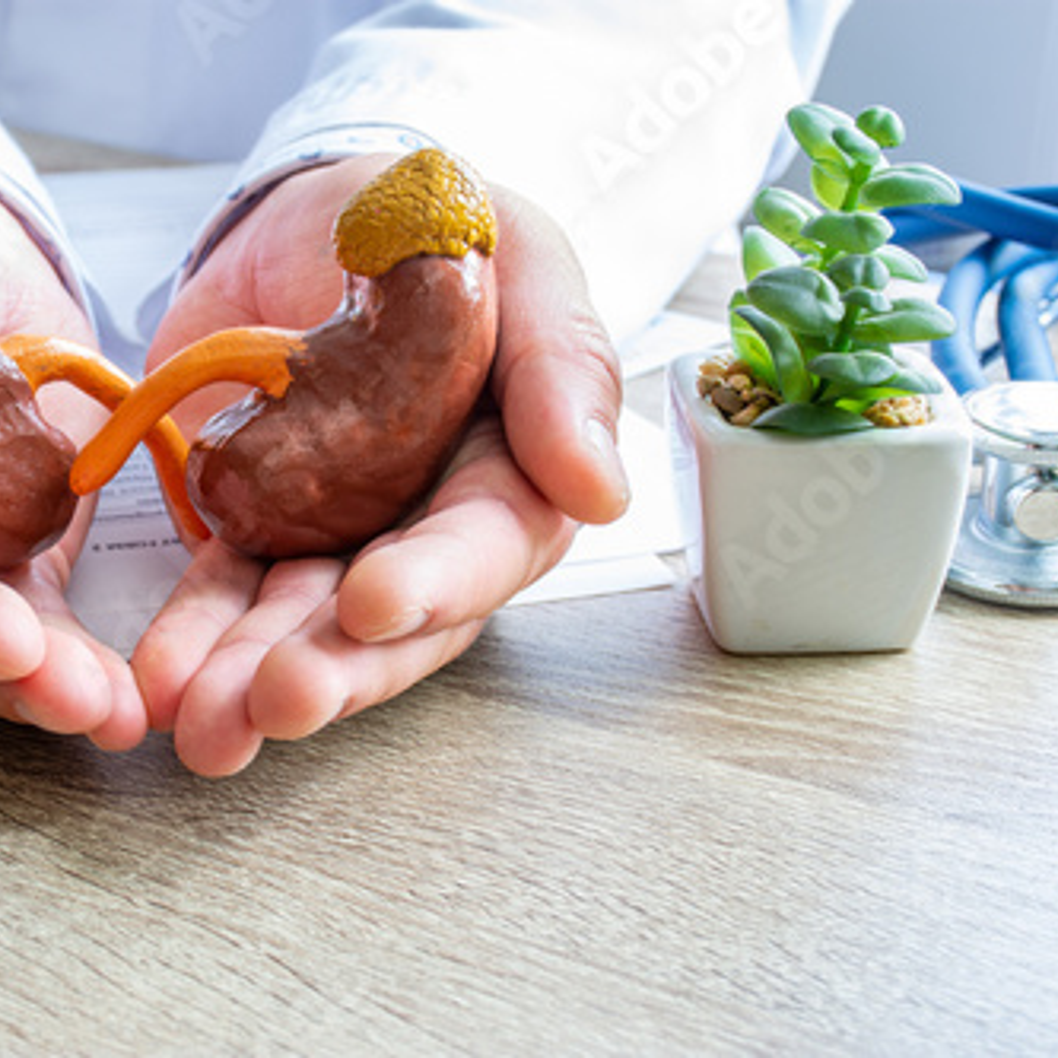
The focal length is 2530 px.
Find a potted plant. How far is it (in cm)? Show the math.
Location: (821, 414)
Endpoints: (808, 649), (846, 115)
Span in the image = √((846 − 808)² + (649 − 115)²) = 535 px
Actual span ≈ 12.7 cm
Depth = focal length × actual span / span in the image = 2530 × 12.7 / 535 = 60.1 cm
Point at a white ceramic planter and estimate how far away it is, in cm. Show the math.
Location: (814, 525)
Endpoints: (681, 503), (951, 548)
Span in the image = √((951 − 681)² + (548 − 503)²) = 274 px
Actual span ≈ 6.6 cm
Depth = focal length × actual span / span in the image = 2530 × 6.6 / 274 = 60.9 cm
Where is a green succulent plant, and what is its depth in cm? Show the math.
Location: (837, 278)
Endpoints: (818, 433), (862, 112)
Span in the image = √((862 − 818)² + (433 − 112)²) = 324 px
Actual span ≈ 7.5 cm
Depth = focal length × actual span / span in the image = 2530 × 7.5 / 324 = 58.6 cm
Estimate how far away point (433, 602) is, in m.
0.550
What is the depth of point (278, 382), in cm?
59.7
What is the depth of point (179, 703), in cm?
55.8
